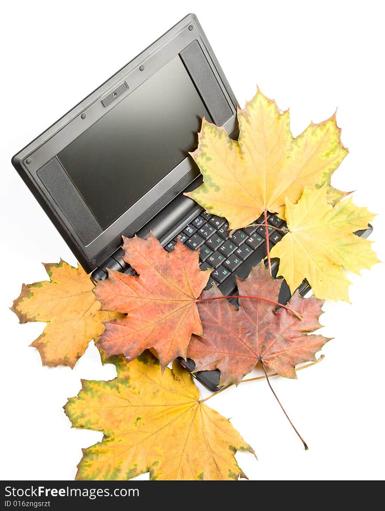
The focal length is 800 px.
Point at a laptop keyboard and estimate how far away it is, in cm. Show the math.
Position in the image: (228, 246)
Endpoints: (167, 251), (281, 238)
Size in pixels = sqrt((281 - 167)**2 + (251 - 238)**2) = 115 px
Real size ~ 11.3 cm
Depth = focal length * real size / size in pixels = 800 * 11.3 / 115 = 78.6 cm
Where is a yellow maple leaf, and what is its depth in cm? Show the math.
Position in the image: (153, 426)
Endpoints: (68, 402), (253, 453)
Size in pixels = sqrt((253 - 68)**2 + (453 - 402)**2) = 192 px
Real size ~ 17.2 cm
Depth = focal length * real size / size in pixels = 800 * 17.2 / 192 = 71.7 cm
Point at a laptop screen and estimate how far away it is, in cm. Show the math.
Position in the image: (135, 143)
Endpoints: (85, 201), (191, 81)
Size in pixels = sqrt((191 - 85)**2 + (201 - 81)**2) = 160 px
Real size ~ 15.4 cm
Depth = focal length * real size / size in pixels = 800 * 15.4 / 160 = 77.0 cm
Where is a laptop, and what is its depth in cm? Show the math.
Position in the image: (145, 165)
Endpoints: (127, 65), (211, 390)
Size in pixels = sqrt((211 - 127)**2 + (390 - 65)**2) = 336 px
Real size ~ 32.5 cm
Depth = focal length * real size / size in pixels = 800 * 32.5 / 336 = 77.4 cm
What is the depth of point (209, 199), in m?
0.787
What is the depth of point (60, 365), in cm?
77.0
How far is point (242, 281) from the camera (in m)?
0.739
